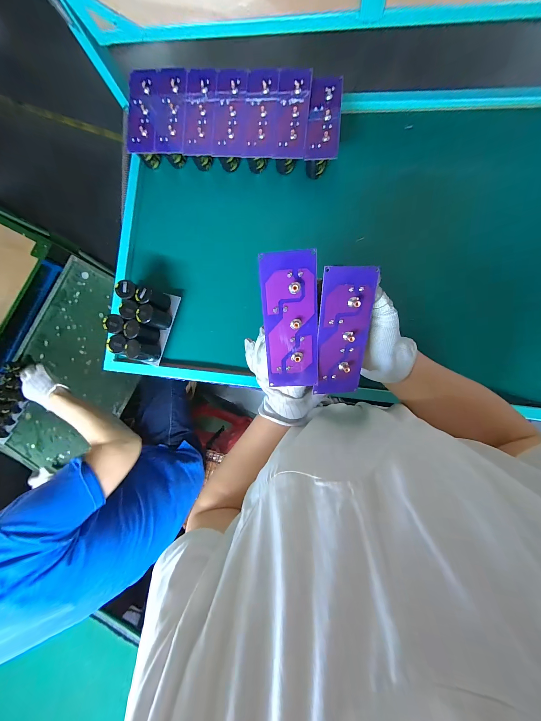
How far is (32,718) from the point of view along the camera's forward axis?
0.806 meters

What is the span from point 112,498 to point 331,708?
64.9 centimetres

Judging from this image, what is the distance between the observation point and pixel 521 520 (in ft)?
0.537

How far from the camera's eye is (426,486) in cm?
18.9

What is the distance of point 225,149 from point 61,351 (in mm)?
1063

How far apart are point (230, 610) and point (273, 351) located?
0.208 meters

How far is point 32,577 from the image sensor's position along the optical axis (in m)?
0.451

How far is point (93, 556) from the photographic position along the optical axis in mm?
521

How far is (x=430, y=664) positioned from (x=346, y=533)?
0.220ft

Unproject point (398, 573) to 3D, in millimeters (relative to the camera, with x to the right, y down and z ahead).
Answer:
(80, 134, 159)

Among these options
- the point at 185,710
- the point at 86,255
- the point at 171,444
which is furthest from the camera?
the point at 86,255

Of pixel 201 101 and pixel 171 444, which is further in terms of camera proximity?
pixel 171 444

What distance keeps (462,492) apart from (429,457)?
3.0 centimetres

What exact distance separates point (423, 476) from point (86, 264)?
4.444 feet

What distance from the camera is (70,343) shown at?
3.490ft

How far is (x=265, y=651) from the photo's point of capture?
15.4 cm

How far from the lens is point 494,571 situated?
148 millimetres

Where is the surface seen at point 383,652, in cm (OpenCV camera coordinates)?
(6.1, 15.8, 13.7)

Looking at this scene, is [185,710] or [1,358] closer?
[185,710]

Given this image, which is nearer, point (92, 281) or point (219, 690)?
point (219, 690)

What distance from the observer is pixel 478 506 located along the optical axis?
173 millimetres

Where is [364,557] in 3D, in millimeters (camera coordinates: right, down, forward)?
(63, 132, 170)

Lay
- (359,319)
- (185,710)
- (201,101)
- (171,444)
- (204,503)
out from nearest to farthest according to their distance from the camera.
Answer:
(185,710)
(359,319)
(204,503)
(201,101)
(171,444)
